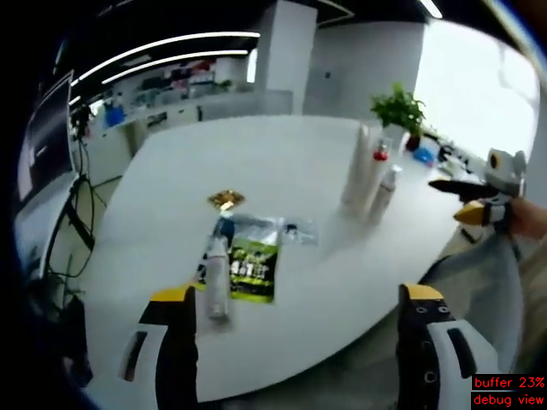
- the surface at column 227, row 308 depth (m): 0.195
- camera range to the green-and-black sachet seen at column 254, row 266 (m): 0.246
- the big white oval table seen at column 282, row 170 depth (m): 0.478
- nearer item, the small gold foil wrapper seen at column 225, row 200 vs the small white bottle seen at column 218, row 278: small white bottle
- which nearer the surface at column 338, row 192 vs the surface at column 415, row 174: surface at column 338, row 192
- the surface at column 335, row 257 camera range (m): 0.277
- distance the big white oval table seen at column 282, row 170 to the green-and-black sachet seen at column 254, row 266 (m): 0.299
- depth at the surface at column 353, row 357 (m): 0.156
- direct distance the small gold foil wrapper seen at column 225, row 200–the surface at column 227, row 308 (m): 0.225
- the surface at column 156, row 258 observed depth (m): 0.228
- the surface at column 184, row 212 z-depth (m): 0.317
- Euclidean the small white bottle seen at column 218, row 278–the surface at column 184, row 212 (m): 0.190
